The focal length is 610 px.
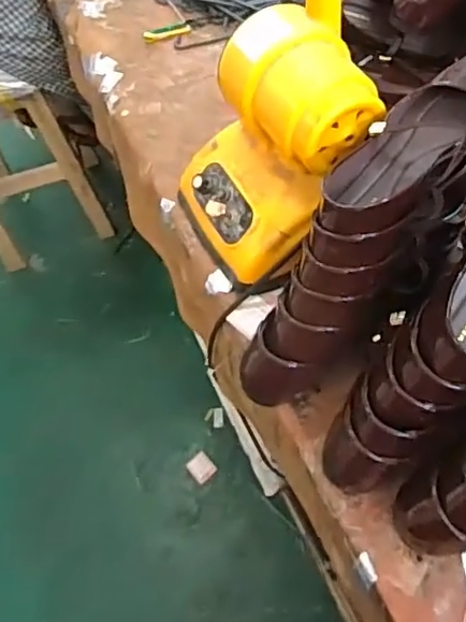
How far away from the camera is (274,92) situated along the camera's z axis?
544 mm

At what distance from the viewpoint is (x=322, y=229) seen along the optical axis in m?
0.478

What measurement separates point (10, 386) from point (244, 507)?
0.590 meters

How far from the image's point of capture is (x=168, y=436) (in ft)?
4.314

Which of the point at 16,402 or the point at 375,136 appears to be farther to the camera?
the point at 16,402

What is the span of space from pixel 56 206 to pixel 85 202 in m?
0.291

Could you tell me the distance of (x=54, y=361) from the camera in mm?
1470

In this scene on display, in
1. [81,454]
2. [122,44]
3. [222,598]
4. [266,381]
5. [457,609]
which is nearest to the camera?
[457,609]

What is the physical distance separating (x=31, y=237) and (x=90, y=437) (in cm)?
55.8

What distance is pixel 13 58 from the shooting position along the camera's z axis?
109.5cm

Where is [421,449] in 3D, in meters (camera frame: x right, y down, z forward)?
(0.153, 0.107, 0.501)

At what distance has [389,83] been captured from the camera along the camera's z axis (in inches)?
29.42

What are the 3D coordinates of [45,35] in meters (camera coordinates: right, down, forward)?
(-0.335, -0.496, 1.079)

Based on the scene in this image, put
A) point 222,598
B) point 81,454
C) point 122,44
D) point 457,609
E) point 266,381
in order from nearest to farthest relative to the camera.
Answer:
point 457,609 < point 266,381 < point 122,44 < point 222,598 < point 81,454

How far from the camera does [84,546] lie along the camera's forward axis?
1.286m

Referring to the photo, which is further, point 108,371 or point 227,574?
point 108,371

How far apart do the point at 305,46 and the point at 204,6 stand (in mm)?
434

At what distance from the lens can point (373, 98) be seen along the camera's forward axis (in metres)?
0.523

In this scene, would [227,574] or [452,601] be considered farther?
[227,574]

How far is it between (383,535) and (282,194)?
311mm

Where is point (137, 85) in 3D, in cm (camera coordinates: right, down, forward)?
(-13.2, -31.6, 83.2)

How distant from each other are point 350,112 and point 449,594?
15.34 inches

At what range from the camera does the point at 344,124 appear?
521mm
